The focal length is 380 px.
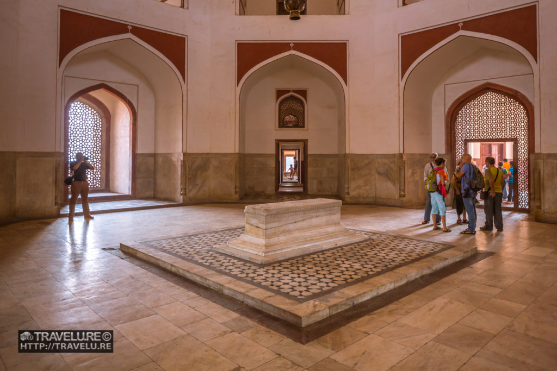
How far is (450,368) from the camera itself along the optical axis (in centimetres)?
184

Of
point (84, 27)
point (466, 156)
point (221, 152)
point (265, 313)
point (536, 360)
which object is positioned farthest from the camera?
point (221, 152)

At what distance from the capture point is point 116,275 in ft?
11.0

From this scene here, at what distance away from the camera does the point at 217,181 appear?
29.0ft

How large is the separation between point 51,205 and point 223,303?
531cm

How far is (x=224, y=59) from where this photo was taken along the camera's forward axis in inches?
344

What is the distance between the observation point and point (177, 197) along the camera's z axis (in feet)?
28.8

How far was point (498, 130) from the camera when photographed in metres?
7.86

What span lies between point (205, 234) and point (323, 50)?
18.5 feet

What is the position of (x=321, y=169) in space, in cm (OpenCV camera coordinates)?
(116, -44, 1018)

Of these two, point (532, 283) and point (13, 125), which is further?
point (13, 125)

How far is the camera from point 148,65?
861cm

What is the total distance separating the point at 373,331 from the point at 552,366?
2.90 feet

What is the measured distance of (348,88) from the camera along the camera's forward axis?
8.63 metres

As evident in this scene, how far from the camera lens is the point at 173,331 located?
2248 millimetres

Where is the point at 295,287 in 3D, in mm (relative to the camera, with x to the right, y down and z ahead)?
(133, 791, 2941)

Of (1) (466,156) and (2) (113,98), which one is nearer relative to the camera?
(1) (466,156)

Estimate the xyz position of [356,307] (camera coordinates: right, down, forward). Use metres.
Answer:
(0.56, 0.87, 2.70)

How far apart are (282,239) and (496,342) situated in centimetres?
216

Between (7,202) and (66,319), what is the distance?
4.71 meters

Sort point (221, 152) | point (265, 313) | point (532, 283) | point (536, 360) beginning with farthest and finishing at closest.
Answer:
point (221, 152)
point (532, 283)
point (265, 313)
point (536, 360)

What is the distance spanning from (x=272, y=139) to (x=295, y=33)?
2.73 meters

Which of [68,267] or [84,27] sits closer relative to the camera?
[68,267]
